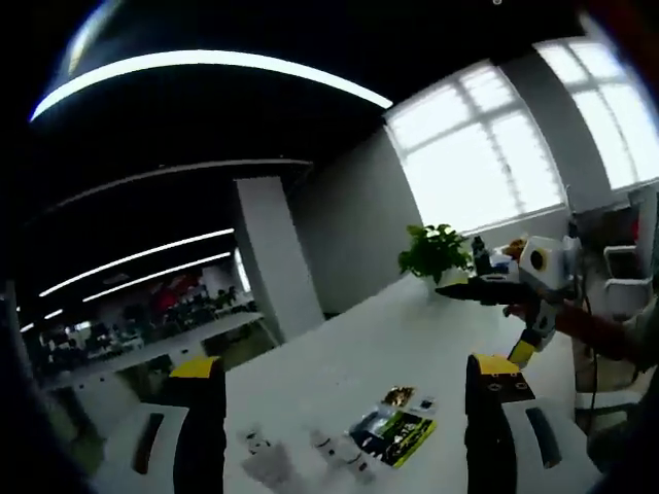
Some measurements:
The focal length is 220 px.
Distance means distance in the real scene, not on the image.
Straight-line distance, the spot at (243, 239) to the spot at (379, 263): 1.9 m.
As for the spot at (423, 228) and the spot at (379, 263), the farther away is the spot at (379, 263).
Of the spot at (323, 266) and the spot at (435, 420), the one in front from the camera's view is the spot at (435, 420).
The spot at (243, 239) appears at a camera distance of 2.8 m.
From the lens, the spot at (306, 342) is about 1.0 m away.
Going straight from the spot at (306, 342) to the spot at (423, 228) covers 0.8 m.
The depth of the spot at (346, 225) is 3.2 m.
